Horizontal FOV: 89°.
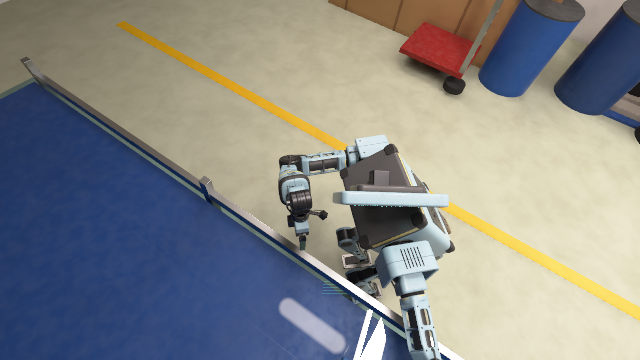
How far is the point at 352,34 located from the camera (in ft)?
11.921

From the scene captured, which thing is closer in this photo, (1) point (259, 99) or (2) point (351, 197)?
(2) point (351, 197)

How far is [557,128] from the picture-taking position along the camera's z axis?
120.39 inches

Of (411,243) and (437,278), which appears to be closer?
(411,243)

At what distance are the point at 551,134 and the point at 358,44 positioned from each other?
208.4cm

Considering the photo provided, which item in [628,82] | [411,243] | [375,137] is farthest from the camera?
[628,82]

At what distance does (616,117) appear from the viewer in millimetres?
3173

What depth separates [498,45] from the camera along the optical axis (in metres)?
3.064

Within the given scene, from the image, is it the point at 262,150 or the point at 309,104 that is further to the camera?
the point at 309,104

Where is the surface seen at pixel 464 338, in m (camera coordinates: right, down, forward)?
(0.868, 0.952, 1.955)

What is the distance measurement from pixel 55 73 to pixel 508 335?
409.3cm

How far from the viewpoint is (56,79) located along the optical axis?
2864 millimetres

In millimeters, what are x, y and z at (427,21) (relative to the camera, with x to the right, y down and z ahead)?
(1142, -1683, 3459)

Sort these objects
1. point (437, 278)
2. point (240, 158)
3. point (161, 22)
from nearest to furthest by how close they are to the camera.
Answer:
point (437, 278)
point (240, 158)
point (161, 22)

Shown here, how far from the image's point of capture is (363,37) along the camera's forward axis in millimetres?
3619

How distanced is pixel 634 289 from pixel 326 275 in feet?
7.732

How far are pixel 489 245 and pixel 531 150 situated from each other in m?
1.126

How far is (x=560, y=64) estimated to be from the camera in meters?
3.650

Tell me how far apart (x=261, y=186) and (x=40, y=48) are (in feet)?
8.623

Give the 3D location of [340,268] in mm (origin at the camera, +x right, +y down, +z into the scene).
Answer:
(134, 579, 2131)

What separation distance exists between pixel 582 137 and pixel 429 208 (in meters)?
2.706

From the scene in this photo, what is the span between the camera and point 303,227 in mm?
1134

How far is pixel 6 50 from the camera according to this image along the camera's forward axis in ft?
9.897
